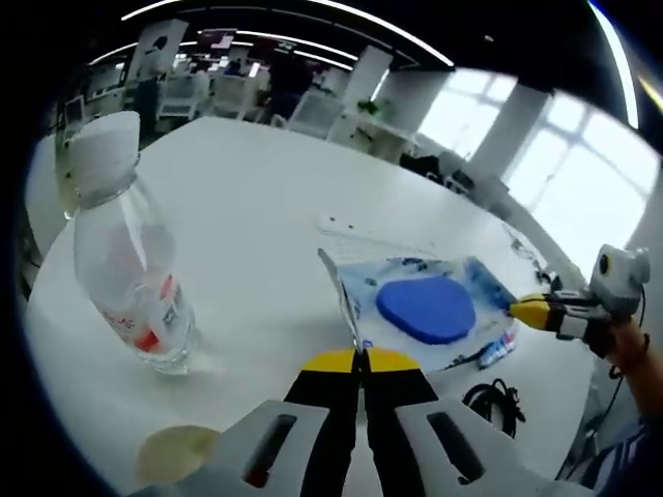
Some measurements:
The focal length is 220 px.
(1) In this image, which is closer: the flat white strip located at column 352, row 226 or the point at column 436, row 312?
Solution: The nearer one is the point at column 436, row 312.
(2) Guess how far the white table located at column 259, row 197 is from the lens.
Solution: The white table located at column 259, row 197 sits about 33.1cm away.
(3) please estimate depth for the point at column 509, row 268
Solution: Somewhere near 60.6cm.
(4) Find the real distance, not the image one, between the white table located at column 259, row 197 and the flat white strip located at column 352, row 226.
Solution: That's roughly 16.7cm.
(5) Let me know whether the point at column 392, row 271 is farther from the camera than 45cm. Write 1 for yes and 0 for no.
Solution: 0
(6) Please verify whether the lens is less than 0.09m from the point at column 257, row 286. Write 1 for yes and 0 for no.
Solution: 0
